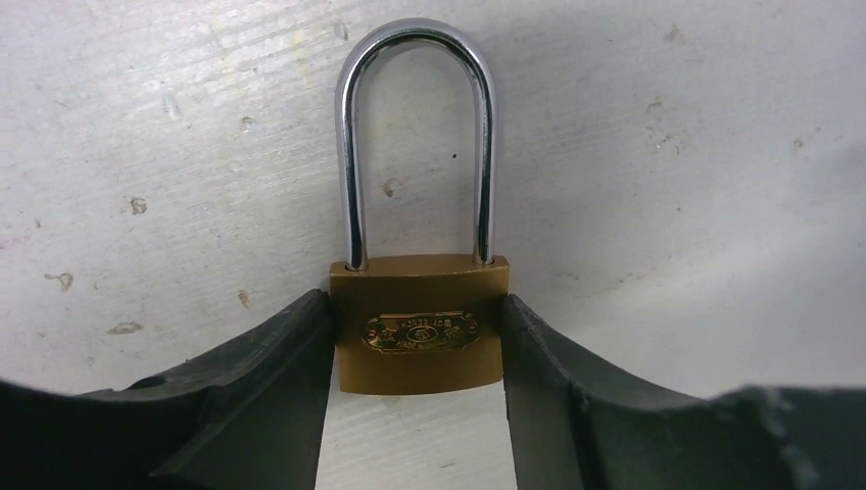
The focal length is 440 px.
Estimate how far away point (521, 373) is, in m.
0.106
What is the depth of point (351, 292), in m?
0.138
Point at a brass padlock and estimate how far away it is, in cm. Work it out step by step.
Position in the image: (416, 301)
Endpoints: (343, 207), (493, 207)
Span in pixels = 493 - 343 = 150 px
Physical span ≈ 4.7 cm
Distance from the camera = focal length * physical span / span in pixels = 440 * 4.7 / 150 = 13.8 cm
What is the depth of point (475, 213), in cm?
14.2
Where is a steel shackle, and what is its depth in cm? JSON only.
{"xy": [428, 31], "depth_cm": 12.2}
